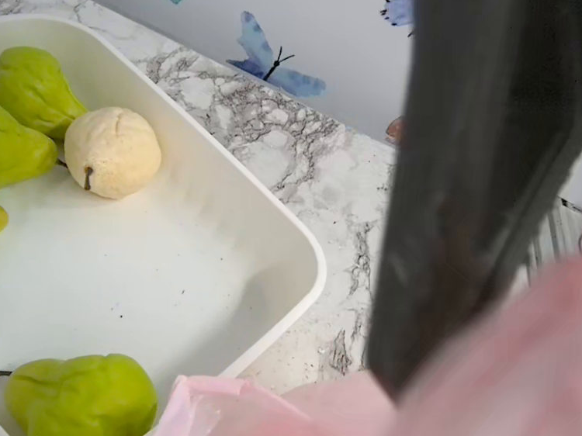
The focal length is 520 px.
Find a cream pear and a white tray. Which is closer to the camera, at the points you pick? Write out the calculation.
Cream pear: at (112, 153), depth ≈ 40.8 cm
White tray: at (220, 217), depth ≈ 45.5 cm
Compare the depths: 40.8 < 45.5
Answer: cream pear
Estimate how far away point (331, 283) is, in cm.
49.5
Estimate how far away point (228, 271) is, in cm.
45.2
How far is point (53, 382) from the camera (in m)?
0.30
